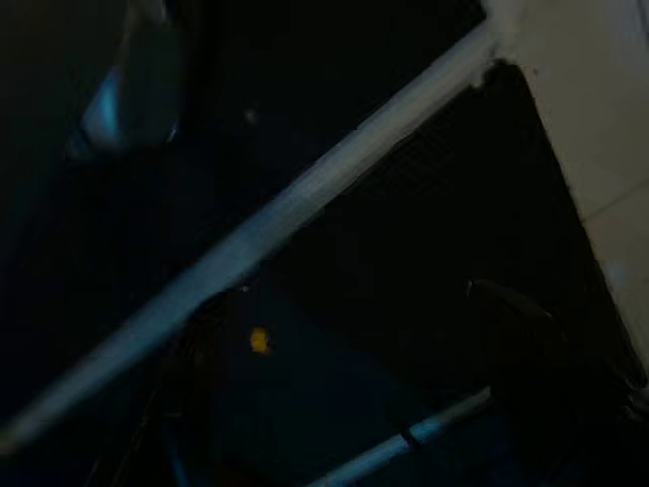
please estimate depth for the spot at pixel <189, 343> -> 83 millimeters.
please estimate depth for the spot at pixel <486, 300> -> 100 millimeters.
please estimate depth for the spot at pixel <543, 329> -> 82 millimeters.
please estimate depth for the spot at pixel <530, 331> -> 83 millimeters.
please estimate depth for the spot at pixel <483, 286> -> 103 millimeters.
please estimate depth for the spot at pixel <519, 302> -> 91 millimeters.
